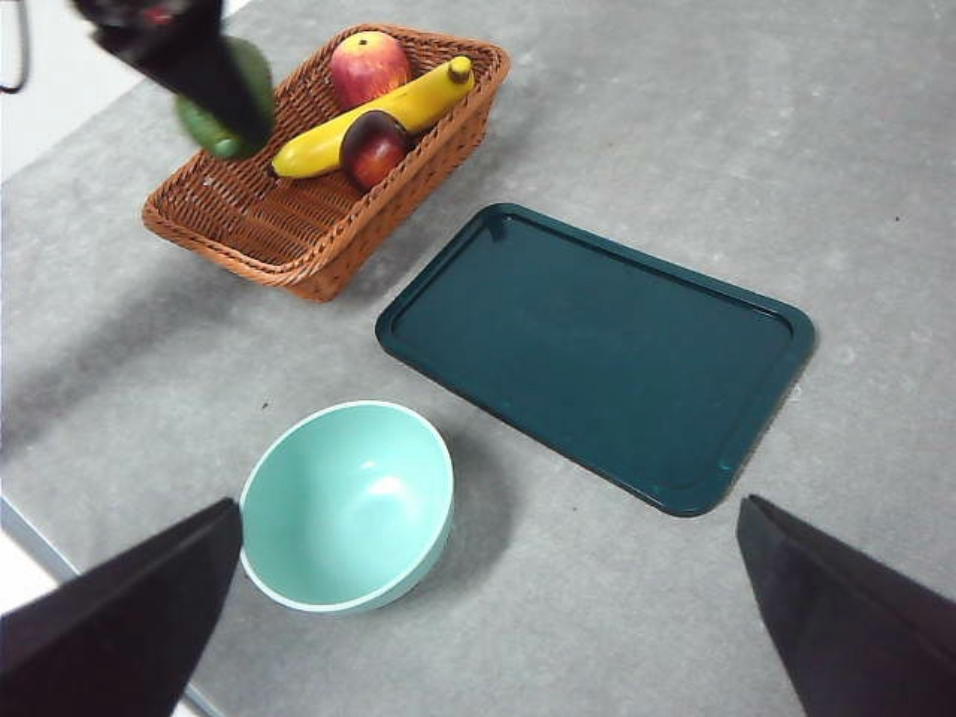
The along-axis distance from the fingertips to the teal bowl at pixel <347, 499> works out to 0.246 m.
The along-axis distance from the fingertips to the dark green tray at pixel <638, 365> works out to 0.298 m.
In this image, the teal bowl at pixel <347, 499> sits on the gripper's left.
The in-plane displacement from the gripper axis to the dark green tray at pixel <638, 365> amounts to 0.095 m right and 0.090 m down.
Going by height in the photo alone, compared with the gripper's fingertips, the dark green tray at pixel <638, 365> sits higher.
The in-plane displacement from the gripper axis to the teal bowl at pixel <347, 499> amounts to 0.087 m left and 0.157 m down.
